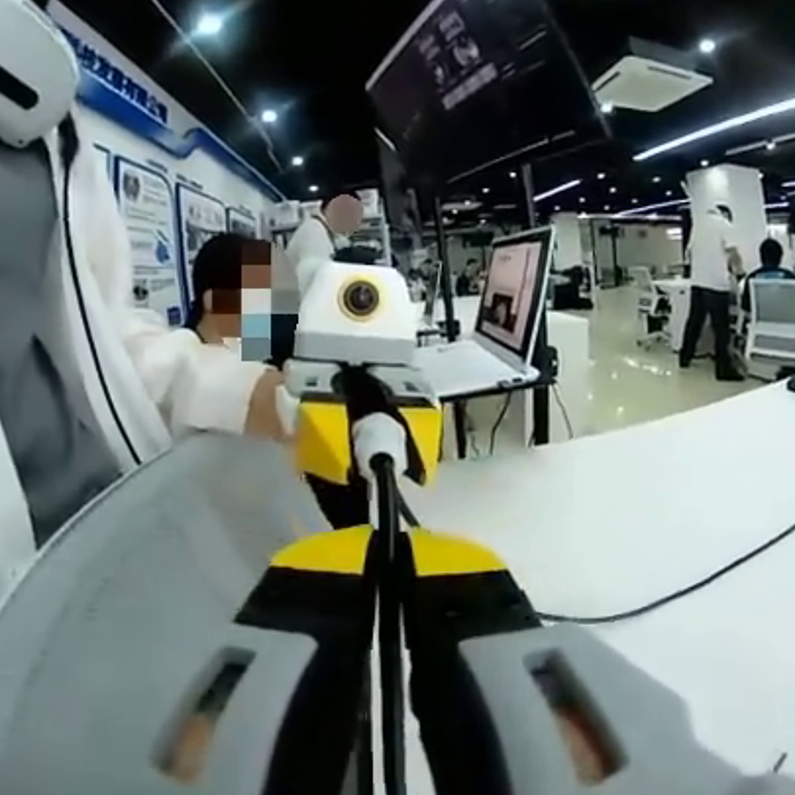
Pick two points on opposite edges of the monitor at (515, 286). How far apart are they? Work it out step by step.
Real size: about 21.7 cm
Endpoints: (502, 346), (527, 233)
Apparent size = sqrt((527 - 502)^2 + (346 - 233)^2) = 116 px
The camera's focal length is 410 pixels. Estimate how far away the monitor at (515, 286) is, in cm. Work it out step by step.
Distance from the camera = focal length * real size / apparent size = 410 * 21.7 / 116 = 76.7 cm
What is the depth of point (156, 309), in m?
2.130
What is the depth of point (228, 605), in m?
0.244
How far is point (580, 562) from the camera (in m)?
0.392
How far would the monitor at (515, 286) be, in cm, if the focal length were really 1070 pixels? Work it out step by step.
Distance from the camera = focal length * real size / apparent size = 1070 * 21.7 / 116 = 200.2 cm
